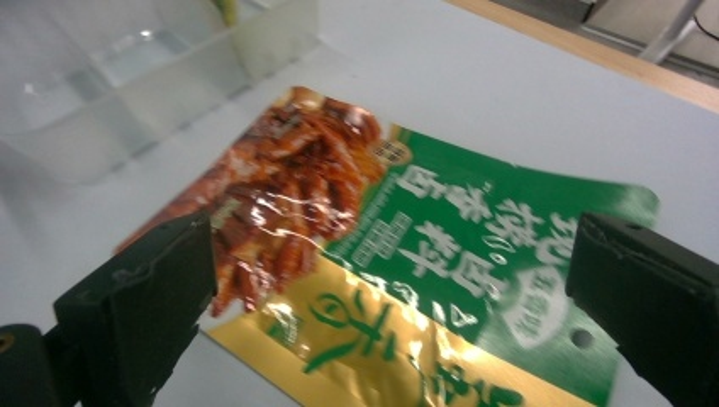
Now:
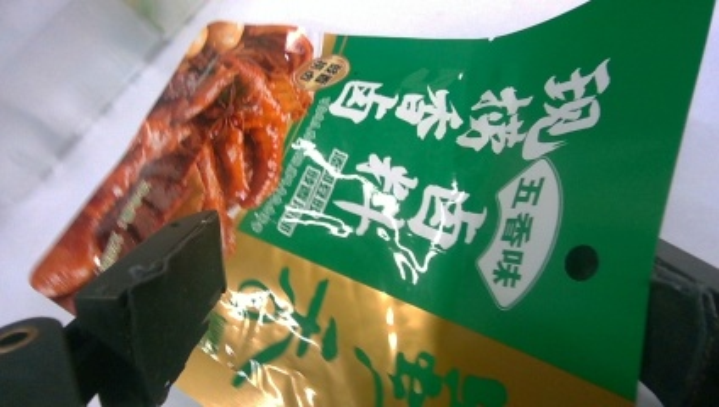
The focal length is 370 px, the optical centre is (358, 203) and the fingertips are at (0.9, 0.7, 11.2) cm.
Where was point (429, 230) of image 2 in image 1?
[466, 283]
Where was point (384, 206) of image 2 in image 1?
[435, 259]
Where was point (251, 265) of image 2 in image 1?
[330, 283]
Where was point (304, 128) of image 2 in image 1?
[377, 190]
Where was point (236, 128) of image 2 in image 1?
[320, 176]
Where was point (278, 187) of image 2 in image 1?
[355, 229]
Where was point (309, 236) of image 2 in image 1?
[378, 270]
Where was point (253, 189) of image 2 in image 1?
[333, 226]
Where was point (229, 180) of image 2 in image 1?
[313, 215]
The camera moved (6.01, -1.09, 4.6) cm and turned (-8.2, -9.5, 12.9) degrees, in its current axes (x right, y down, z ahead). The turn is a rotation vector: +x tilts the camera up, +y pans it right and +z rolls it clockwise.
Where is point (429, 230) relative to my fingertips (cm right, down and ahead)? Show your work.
Match in image 1: (466, 283)
Lens distortion: small
With the camera's turn undone = (466, 283) rotated by (8.2, 9.5, -12.9) degrees = (544, 198)
Parallax in x = 544 - 429 = 115 px
Pixels from centre = 544 - 358 = 186 px
Depth = (focal length * move right - pixels from centre * move ahead) / parallax = (370 * 6.01 - 186 * 4.6) / 115 = (2223.7 - 855.6) / 115 = 1368.1 / 115 = 11.9 cm
Right of the camera = (x - centre x) * depth / focal length = (429 - 358) * 11.9 / 370 = 2.3 cm
Down from the camera = (y - centre y) * depth / focal length = (230 - 203) * 11.9 / 370 = 0.9 cm
Offset = (right, down, depth) - fingertips = (2.3, 0.9, 11.9) - (0.9, 0.7, 11.2) = (1.4, 0.2, 0.7) cm
Would closing now pinch that exact spot? yes
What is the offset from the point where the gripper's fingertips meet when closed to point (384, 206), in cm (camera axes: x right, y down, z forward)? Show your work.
Match in image 1: (435, 259)
Lens distortion: small
With the camera's turn undone = (435, 259) rotated by (8.2, 9.5, -12.9) degrees = (506, 181)
Parallax in x = 506 - 384 = 122 px
Pixels from centre = 506 - 358 = 148 px
Depth = (focal length * move right - pixels from centre * move ahead) / parallax = (370 * 6.01 - 148 * 4.6) / 122 = (2223.7 - 680.8) / 122 = 1542.9 / 122 = 12.6 cm
Right of the camera = (x - centre x) * depth / focal length = (384 - 358) * 12.6 / 370 = 0.9 cm
Down from the camera = (y - centre y) * depth / focal length = (206 - 203) * 12.6 / 370 = 0.1 cm
Offset = (right, down, depth) - fingertips = (0.9, 0.1, 12.6) - (0.9, 0.7, 11.2) = (0.0, -0.6, 1.4) cm
Would closing now pinch that exact spot? maybe
